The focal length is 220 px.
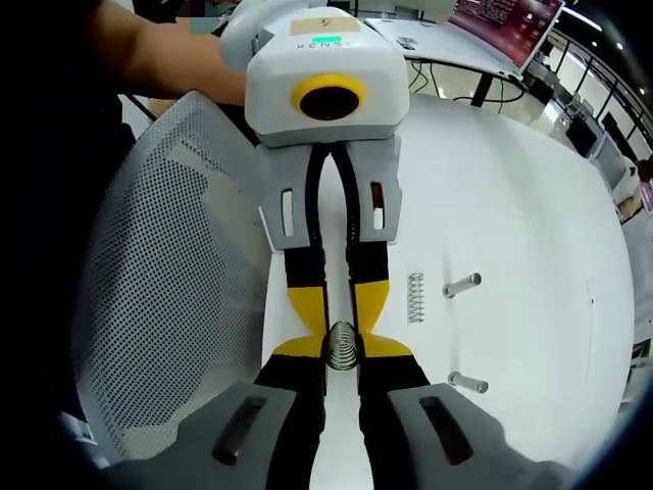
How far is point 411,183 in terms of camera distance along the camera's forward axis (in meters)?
0.273

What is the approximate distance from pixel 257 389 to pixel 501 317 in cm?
27.1

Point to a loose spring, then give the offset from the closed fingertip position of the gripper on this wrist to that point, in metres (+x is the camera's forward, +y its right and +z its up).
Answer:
(415, 296), offset (0.087, 0.081, 0.003)

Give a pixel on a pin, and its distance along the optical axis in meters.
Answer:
[461,287], 0.177 meters

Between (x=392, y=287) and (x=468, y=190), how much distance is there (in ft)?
0.623

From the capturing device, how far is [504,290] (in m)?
0.207

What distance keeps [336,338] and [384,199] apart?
8.3 centimetres

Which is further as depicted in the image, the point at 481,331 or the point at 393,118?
the point at 481,331

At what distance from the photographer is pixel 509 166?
0.963ft

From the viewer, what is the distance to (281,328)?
205mm

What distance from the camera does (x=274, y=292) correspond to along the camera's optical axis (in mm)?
221

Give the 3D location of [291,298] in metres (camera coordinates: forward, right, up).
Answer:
(0.120, -0.025, -0.033)

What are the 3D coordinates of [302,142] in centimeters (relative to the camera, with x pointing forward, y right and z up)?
(10.9, -1.8, 5.4)

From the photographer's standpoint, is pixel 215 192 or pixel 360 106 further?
pixel 215 192

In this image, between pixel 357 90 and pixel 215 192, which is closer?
pixel 357 90

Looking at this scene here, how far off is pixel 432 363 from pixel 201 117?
1.124 ft

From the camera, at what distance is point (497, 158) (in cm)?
30.1

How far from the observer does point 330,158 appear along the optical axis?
0.970 feet

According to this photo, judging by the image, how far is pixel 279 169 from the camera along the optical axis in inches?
4.49
